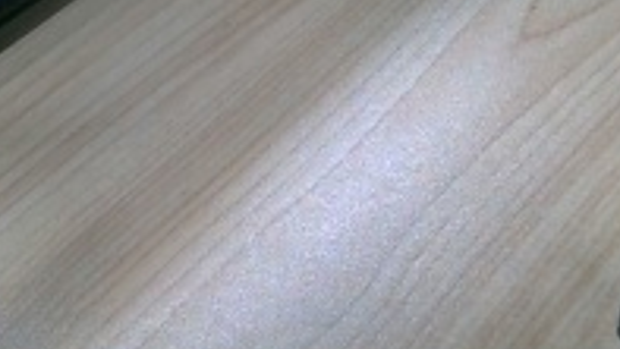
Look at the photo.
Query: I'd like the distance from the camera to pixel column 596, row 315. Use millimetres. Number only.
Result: 115
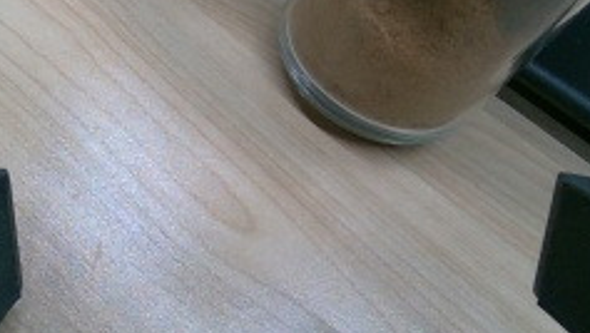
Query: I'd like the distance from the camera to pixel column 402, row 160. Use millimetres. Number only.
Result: 154
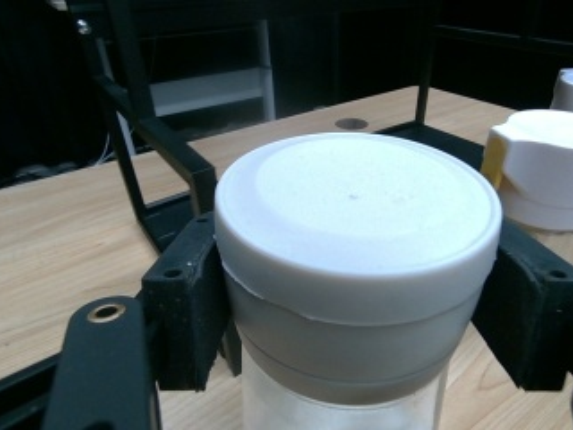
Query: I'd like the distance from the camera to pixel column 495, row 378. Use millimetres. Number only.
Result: 221
